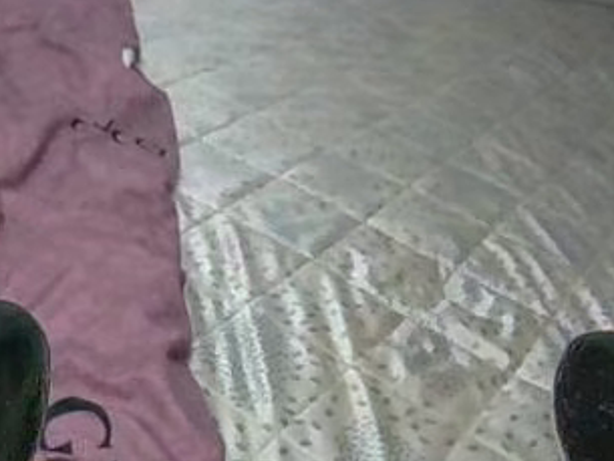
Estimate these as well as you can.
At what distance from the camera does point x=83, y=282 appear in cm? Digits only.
56.2
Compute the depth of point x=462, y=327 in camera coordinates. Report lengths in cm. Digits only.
68.3
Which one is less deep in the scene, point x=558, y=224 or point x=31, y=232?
point x=31, y=232
